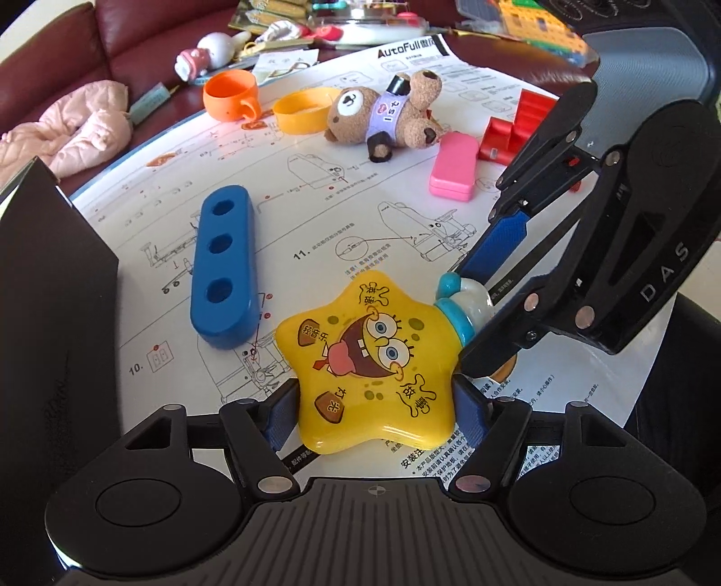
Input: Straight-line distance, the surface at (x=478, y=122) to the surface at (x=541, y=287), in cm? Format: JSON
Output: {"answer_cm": 29.7}
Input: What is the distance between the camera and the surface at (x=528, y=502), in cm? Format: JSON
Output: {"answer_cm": 5.1}
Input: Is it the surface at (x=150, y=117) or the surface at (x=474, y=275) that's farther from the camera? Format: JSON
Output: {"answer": "surface at (x=150, y=117)"}
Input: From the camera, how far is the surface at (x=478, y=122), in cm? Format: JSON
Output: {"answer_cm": 32.3}
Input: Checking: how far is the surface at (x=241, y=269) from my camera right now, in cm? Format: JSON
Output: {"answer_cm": 18.6}
